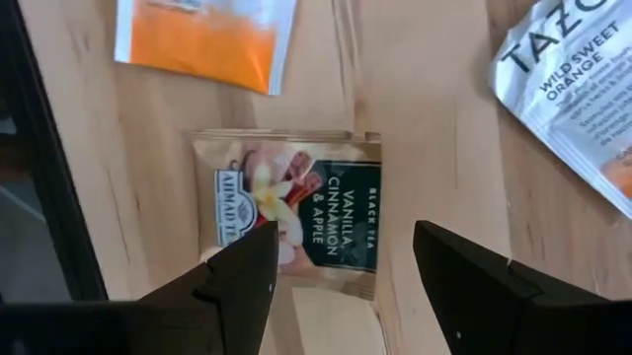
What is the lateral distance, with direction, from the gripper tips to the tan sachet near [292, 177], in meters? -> 0.022 meters to the left
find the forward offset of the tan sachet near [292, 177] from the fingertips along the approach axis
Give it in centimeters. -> 2.2 centimeters
